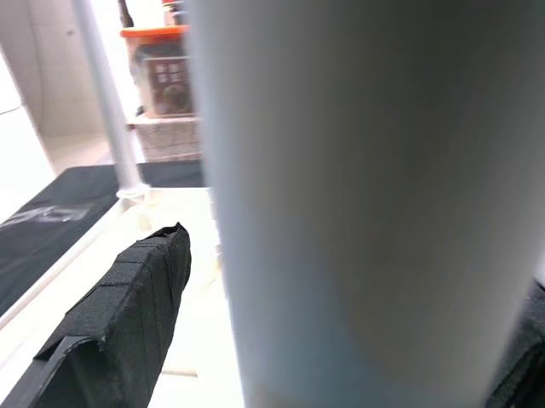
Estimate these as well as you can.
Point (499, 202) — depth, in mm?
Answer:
51 mm
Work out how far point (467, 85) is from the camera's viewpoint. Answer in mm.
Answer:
42 mm
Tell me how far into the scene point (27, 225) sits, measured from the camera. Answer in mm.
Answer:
578 mm
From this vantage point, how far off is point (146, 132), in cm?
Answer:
103.7 cm
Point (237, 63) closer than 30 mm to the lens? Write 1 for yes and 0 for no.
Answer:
0
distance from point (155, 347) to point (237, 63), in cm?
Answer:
6.1 cm
